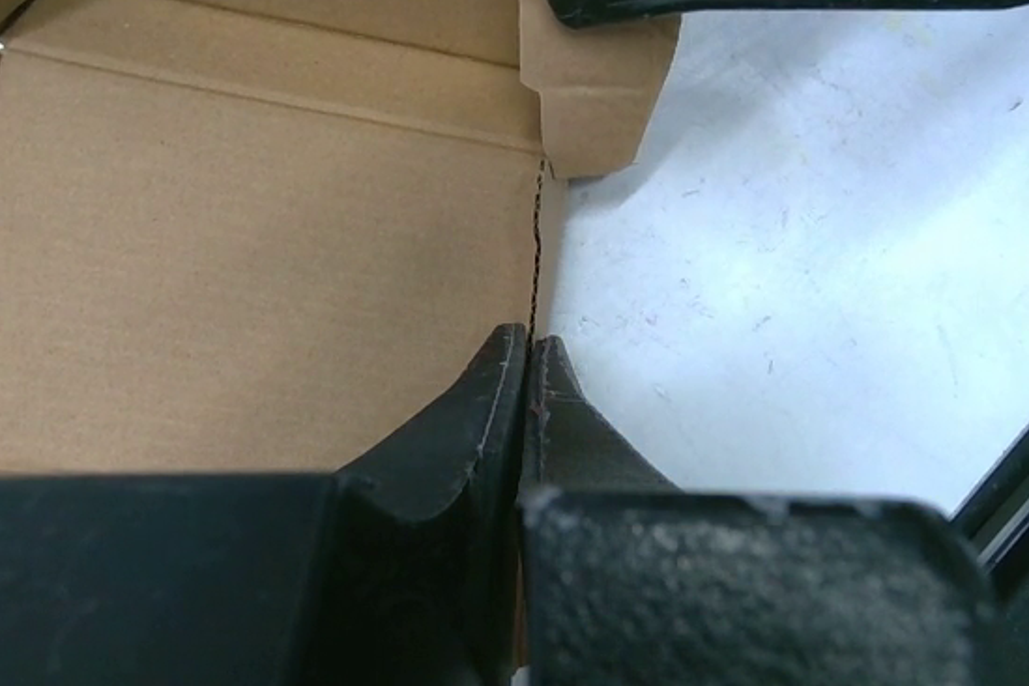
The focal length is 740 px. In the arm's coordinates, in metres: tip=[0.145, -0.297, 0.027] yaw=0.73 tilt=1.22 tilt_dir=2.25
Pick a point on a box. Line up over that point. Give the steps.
Box: at (264, 163)
Where the gripper would land: (524, 357)
Error right in the image: about -0.058 m
Error up in the image: about 0.040 m
Image right, in the arm's axes = (cos(yaw), sin(yaw)) = (cos(0.73), sin(0.73)) = (0.745, 0.667)
Image up, in the arm's axes = (-sin(yaw), cos(yaw)) = (-0.667, 0.745)
Move = error right * image right + error up * image up = -0.058 * (0.745, 0.667) + 0.040 * (-0.667, 0.745) = (-0.070, -0.009) m
Target = tip + move = (0.145, -0.297) + (-0.070, -0.009) = (0.075, -0.306) m
Length of the move = sqrt((-0.070)^2 + (-0.009)^2) = 0.071 m
Lined up before the move (within 0.02 m)? 0.071 >= 0.02, so no
